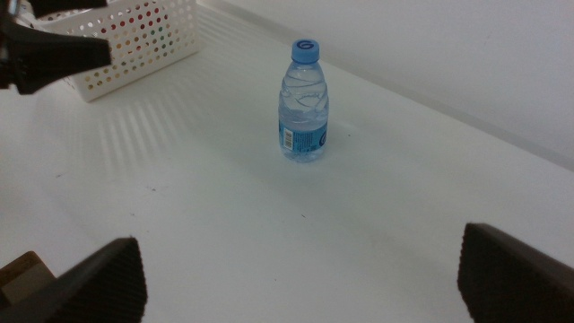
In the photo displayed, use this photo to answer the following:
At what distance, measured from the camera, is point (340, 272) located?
0.453 metres

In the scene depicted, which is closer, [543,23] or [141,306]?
[141,306]

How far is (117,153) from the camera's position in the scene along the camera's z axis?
580mm

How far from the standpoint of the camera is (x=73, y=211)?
0.506m

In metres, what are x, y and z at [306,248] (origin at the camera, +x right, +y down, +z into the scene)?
(0.030, 0.100, 0.473)

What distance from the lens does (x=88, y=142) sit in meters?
0.595

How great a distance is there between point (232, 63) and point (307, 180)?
315 millimetres

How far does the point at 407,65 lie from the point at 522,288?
2.204 feet

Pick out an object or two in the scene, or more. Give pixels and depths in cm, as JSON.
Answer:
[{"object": "dustbin", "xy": [134, 45], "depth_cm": 67.0}, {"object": "bottle", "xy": [303, 102], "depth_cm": 50.5}]

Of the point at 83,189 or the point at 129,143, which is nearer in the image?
the point at 83,189

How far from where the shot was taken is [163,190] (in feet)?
1.742

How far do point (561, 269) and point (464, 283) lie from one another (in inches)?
1.29

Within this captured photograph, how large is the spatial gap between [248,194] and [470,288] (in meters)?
0.428

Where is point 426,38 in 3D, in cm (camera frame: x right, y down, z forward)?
(23.6, -20.3, 65.9)

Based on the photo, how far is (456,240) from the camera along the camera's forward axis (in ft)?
1.597

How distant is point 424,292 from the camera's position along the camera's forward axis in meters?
0.440

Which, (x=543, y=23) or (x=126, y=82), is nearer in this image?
(x=543, y=23)

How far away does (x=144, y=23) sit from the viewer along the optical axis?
0.663 meters
